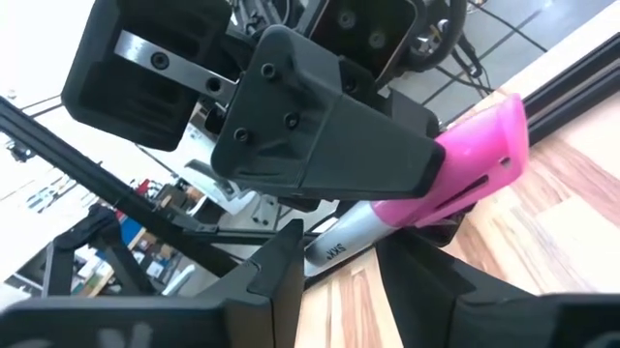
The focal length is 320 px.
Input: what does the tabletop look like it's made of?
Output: It looks like light wood, or a wood-look laminate.
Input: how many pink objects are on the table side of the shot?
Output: There's one.
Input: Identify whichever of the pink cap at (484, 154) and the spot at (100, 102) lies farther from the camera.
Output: The spot at (100, 102)
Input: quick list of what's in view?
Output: Robot grippers, a pink and silver marker-like item, tabletop, black frame bars, cluttered room
